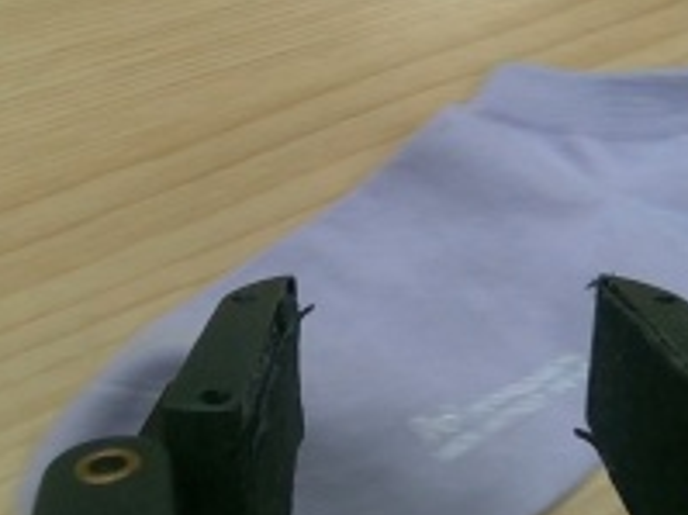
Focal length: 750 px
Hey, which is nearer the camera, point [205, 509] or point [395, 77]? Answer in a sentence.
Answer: It's point [205, 509].
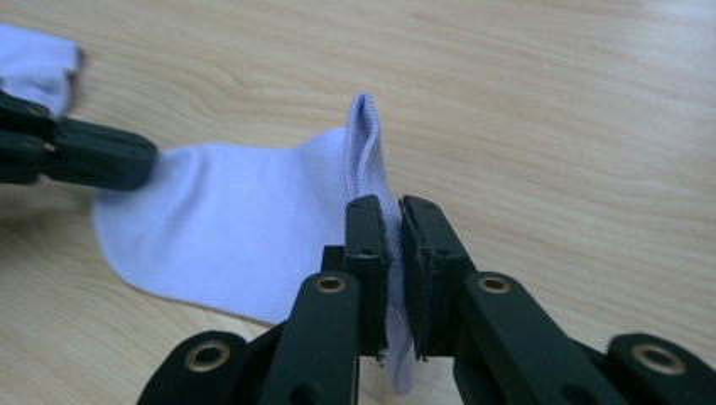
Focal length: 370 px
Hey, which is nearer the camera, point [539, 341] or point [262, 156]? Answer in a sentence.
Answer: It's point [539, 341].
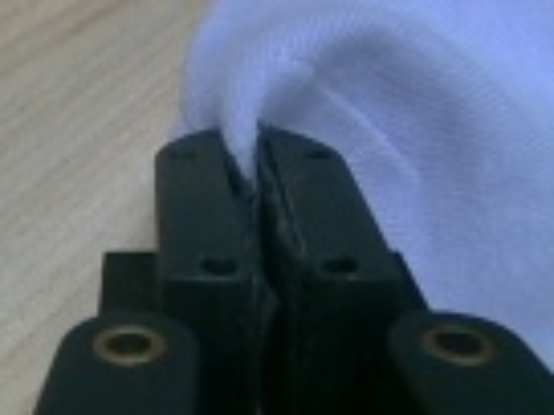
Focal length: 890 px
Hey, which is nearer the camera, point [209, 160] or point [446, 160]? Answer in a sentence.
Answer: It's point [209, 160].
